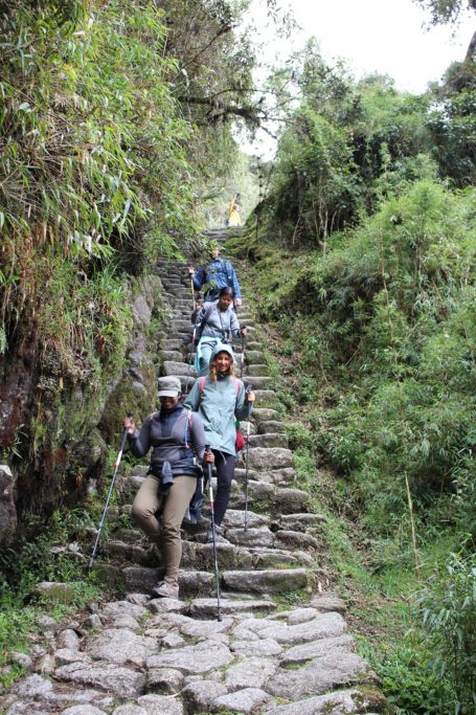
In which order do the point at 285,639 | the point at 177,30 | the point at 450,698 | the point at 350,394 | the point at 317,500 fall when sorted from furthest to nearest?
the point at 177,30 → the point at 350,394 → the point at 317,500 → the point at 285,639 → the point at 450,698

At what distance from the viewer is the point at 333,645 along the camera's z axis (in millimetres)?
3984

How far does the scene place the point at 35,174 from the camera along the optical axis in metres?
4.33

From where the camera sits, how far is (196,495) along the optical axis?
5898 millimetres

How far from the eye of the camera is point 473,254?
8.99 meters

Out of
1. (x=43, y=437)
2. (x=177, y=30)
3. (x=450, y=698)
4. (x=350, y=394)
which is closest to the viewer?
(x=450, y=698)

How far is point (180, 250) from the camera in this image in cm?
1209

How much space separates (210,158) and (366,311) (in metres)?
5.99

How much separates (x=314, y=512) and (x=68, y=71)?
487 cm

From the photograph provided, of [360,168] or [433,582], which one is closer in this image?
[433,582]

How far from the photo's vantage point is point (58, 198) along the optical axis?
429 cm

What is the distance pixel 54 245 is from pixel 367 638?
3785 millimetres

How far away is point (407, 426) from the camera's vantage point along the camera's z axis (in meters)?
7.15

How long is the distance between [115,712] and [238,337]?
24.3ft

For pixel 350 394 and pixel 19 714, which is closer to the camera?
pixel 19 714

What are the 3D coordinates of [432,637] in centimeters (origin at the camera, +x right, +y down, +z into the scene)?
(105, 151, 331)

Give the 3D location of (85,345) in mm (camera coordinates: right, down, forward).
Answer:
(-1456, -110, 5844)

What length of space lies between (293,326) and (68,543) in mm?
6239

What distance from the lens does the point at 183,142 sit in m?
11.1

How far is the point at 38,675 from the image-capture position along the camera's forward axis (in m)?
3.76

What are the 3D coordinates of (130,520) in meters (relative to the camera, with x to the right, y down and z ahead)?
(-1.11, 1.69, 6.33)

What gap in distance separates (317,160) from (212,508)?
29.7 feet

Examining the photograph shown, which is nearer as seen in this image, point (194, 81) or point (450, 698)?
point (450, 698)
